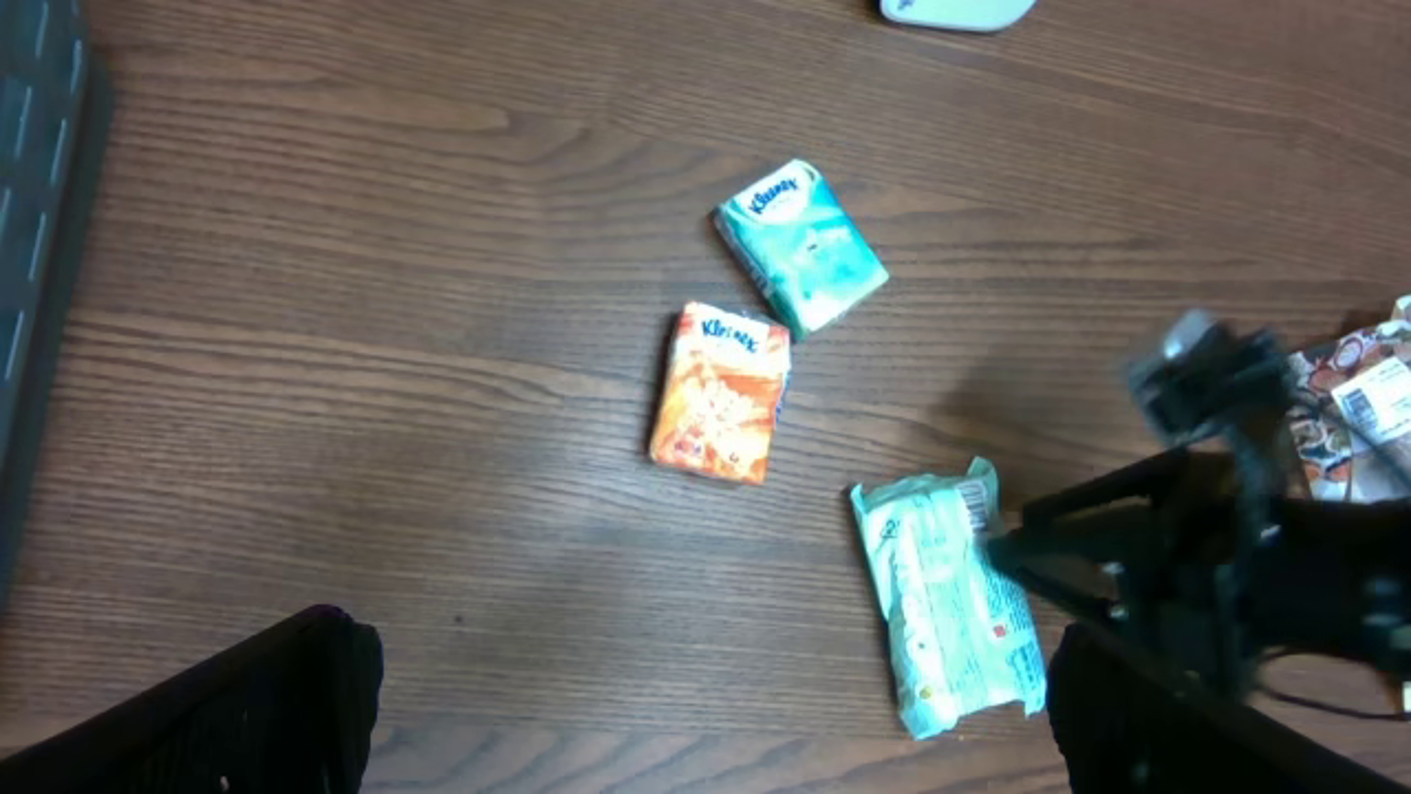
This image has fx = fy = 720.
the orange packet at 728,371 breadth: 5.1 cm
the orange packet at 728,371 depth from viewpoint: 31.9 cm
lens-to-teal packet at 962,638 distance: 33.9 cm
